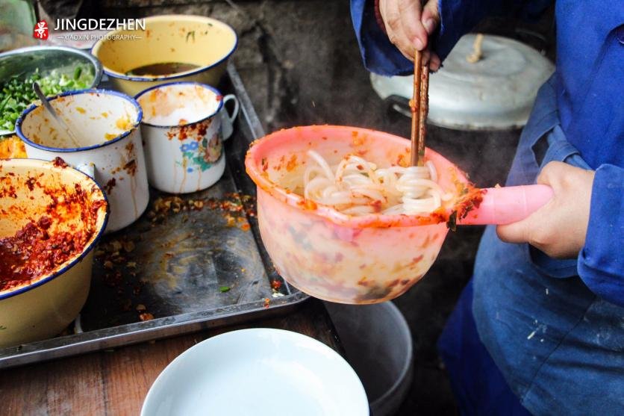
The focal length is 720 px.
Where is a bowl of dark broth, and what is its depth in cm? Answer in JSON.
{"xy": [167, 52], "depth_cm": 104.6}
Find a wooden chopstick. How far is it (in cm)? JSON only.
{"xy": [419, 109], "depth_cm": 66.1}
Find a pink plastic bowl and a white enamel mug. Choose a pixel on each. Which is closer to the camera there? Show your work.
Pink plastic bowl: pixel (337, 234), depth ≈ 57.8 cm
White enamel mug: pixel (96, 146), depth ≈ 73.4 cm
Compare the depths: 57.8 < 73.4
Answer: pink plastic bowl
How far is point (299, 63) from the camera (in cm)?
137.9
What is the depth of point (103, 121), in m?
0.826
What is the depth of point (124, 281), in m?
0.735
